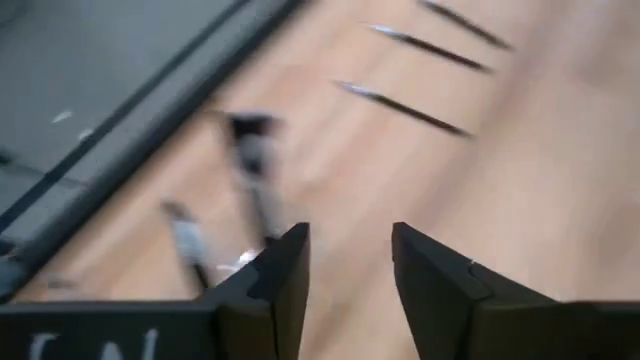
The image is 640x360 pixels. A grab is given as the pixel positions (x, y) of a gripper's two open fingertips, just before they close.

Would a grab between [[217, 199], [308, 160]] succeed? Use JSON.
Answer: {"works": true}

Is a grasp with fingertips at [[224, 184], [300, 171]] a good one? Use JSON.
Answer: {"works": true}

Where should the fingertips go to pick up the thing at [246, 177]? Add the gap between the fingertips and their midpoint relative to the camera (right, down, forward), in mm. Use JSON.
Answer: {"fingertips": [[229, 185], [296, 173]], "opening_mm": 45, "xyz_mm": [-40, -2, 213]}

